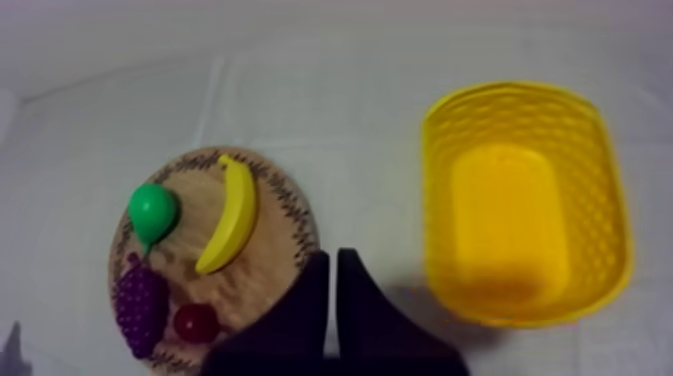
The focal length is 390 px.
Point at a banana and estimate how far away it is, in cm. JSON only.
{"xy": [227, 240], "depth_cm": 40.8}
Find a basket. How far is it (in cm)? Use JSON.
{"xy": [529, 261], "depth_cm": 36.8}
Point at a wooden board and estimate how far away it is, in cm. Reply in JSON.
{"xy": [246, 286], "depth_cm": 41.7}
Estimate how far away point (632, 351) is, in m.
0.304
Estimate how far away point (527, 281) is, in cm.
36.0
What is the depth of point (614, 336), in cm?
31.6
